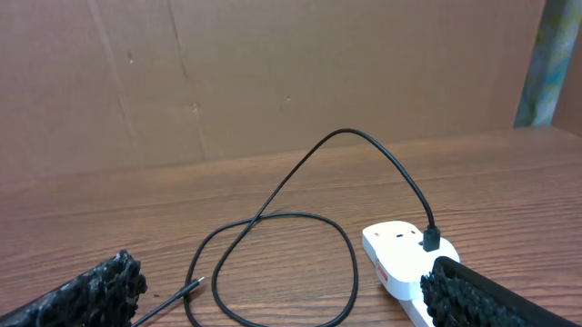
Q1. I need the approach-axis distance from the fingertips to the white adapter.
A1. 127mm

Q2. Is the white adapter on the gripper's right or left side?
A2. right

